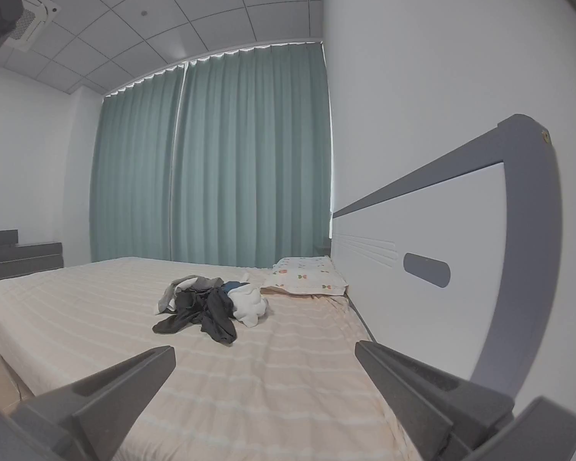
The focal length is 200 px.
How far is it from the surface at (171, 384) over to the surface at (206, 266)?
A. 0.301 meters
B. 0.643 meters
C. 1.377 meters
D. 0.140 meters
C
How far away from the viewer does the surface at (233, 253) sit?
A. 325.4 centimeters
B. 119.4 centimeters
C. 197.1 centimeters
C
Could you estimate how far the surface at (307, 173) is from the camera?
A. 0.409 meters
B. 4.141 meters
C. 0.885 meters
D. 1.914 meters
D
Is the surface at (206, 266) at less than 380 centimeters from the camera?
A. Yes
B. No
A
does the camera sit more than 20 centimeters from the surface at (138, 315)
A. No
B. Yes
B
